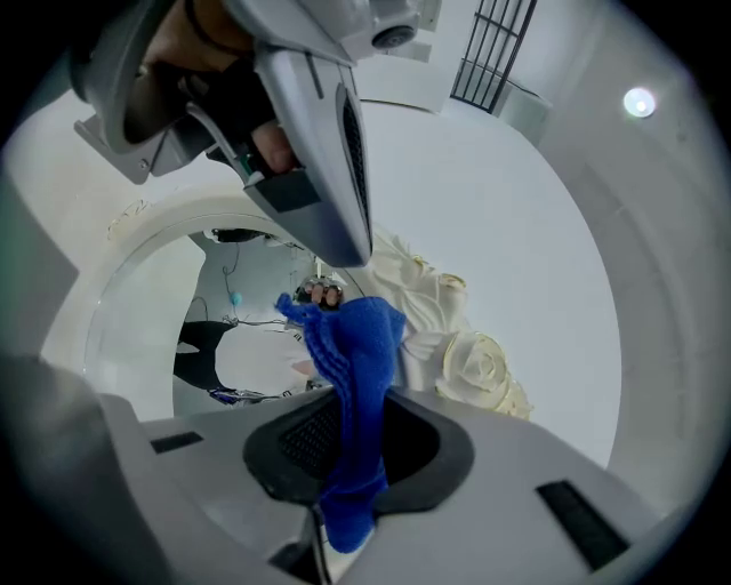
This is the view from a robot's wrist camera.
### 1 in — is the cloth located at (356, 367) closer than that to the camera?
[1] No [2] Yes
[1] No

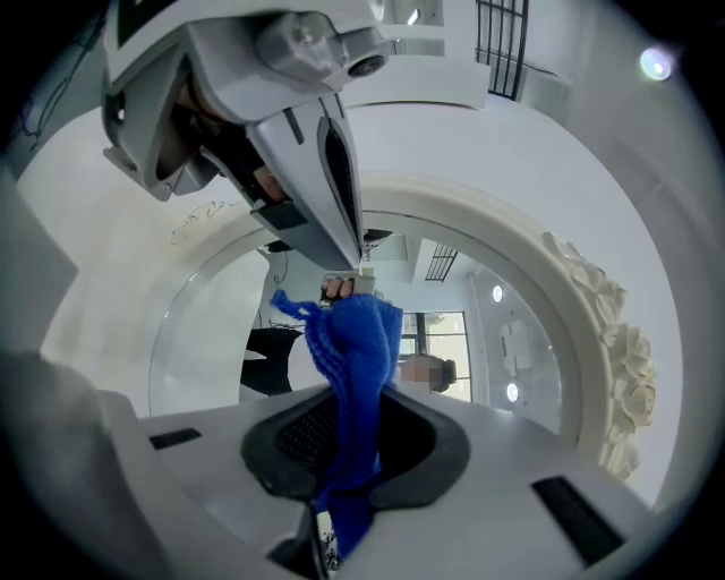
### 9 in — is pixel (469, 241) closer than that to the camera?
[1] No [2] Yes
[2] Yes

